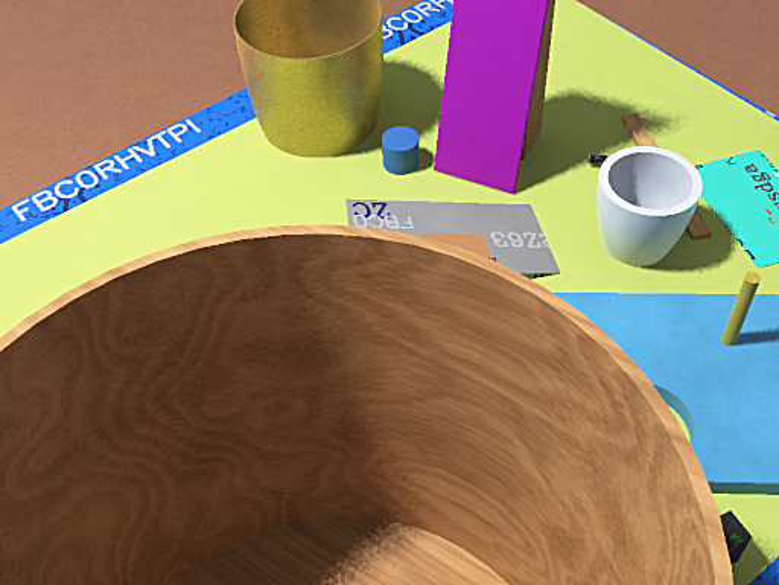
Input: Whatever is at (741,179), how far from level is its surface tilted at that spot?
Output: Approximately 0 degrees.
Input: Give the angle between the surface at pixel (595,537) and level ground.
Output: Approximately 87 degrees.
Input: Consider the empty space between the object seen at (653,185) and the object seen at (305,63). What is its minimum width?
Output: Approximately 15.0 centimeters.
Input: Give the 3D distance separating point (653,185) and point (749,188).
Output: Approximately 7.5 centimeters.
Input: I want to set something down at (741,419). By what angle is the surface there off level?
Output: Approximately 0 degrees.
